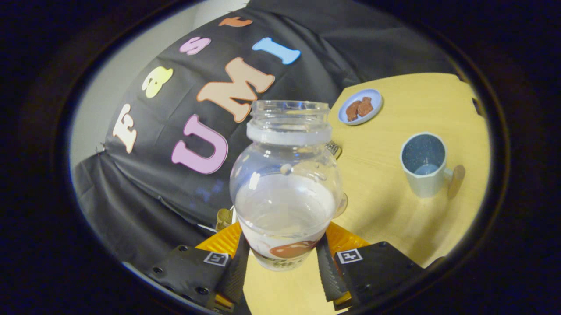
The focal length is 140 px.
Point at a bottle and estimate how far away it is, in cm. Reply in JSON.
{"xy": [285, 177], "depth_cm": 6.7}
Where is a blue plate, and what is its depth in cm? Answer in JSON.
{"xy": [371, 93], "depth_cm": 47.1}
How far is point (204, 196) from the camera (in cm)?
67.5
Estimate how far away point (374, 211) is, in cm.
25.4
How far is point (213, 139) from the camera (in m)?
0.620
